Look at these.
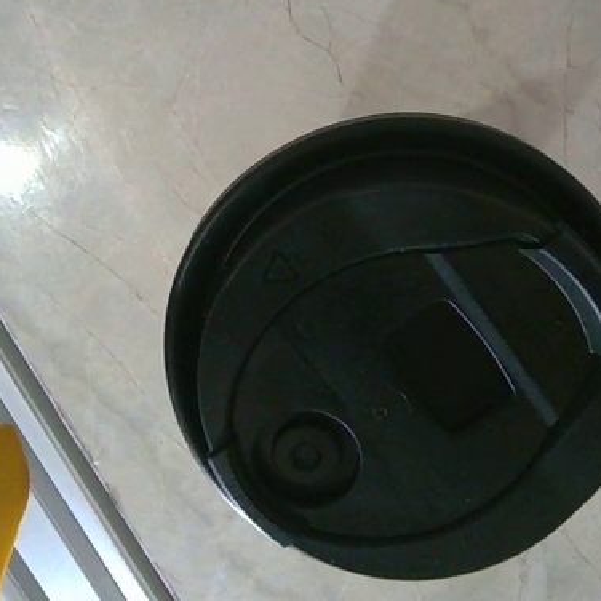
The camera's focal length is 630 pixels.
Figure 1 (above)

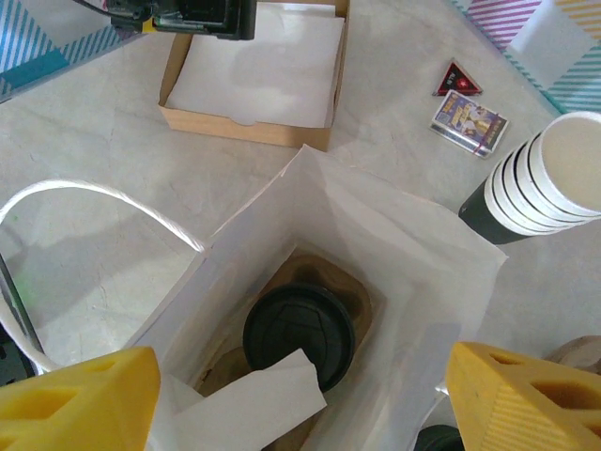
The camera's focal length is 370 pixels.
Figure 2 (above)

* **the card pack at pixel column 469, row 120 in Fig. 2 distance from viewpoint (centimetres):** 48
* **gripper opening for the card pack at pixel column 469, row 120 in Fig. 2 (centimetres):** 6
